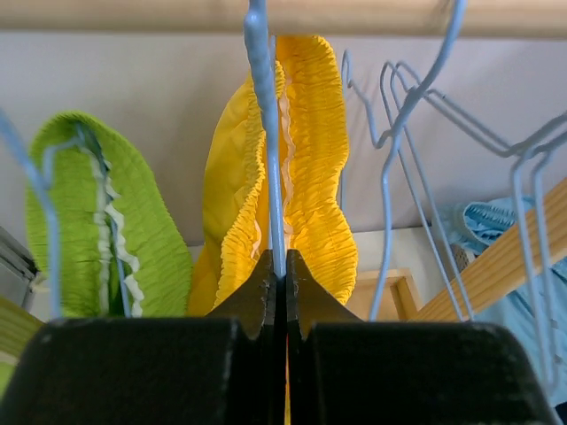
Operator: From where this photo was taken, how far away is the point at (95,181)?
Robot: 0.307 m
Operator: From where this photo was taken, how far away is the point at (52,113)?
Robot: 0.402 m
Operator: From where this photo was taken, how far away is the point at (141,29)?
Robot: 0.117 m
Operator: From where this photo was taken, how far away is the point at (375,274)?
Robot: 0.646 m
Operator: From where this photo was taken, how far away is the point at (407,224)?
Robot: 0.762 m
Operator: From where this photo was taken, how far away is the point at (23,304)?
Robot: 0.592 m
